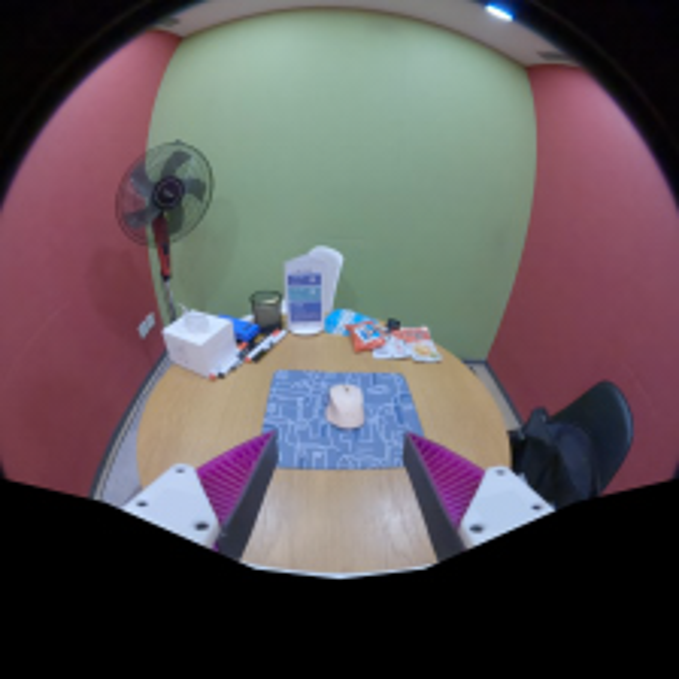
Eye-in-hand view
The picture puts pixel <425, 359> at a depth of 670 mm.
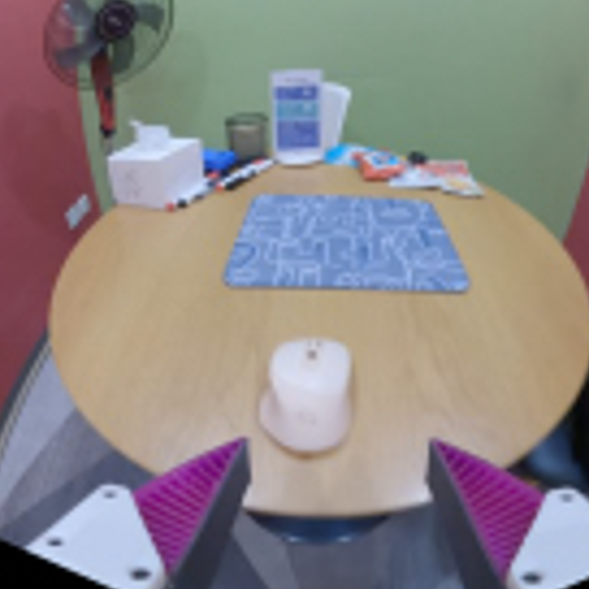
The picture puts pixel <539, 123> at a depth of 1280 mm.
